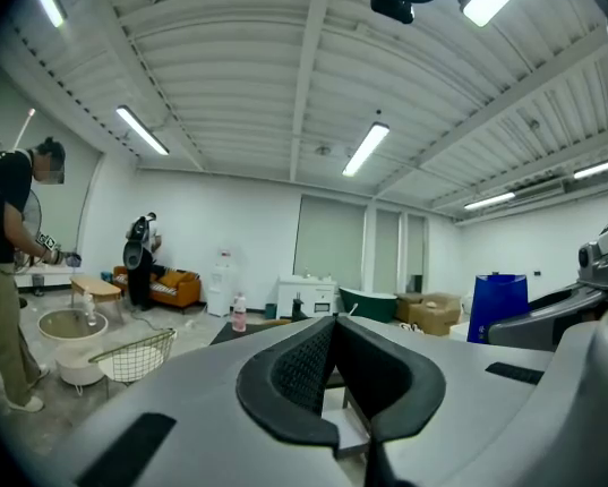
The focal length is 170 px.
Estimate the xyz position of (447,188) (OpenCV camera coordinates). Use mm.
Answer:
(3056, -1174, 2779)

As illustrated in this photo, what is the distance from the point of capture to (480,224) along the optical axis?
3216 millimetres

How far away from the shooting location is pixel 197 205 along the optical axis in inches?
129.85

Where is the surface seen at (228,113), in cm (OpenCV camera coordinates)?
(-105.7, -168.3, 185.8)

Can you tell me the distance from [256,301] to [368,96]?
3659 mm

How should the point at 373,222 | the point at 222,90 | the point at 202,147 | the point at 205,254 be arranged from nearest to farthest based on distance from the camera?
the point at 222,90 → the point at 202,147 → the point at 205,254 → the point at 373,222

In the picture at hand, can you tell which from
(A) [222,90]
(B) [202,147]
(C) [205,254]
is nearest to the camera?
(A) [222,90]

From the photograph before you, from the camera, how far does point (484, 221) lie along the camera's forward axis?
3.107 meters

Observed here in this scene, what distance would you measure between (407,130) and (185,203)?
4183 mm

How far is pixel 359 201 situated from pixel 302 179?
1.403 m

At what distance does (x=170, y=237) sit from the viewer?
317.9 centimetres

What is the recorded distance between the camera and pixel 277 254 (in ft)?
11.167

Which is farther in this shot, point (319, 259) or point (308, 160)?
point (319, 259)

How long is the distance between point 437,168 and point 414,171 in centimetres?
52.8

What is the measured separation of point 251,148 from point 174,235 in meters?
2.345

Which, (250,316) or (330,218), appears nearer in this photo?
(250,316)

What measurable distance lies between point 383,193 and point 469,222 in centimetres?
284.4

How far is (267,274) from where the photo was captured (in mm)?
3340

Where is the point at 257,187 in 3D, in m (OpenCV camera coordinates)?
(-0.995, -1.168, 3.474)

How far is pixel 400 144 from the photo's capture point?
1.963 meters

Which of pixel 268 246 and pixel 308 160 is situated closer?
pixel 308 160

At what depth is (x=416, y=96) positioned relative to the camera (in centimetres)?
115.8

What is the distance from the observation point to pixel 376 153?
2.114 m
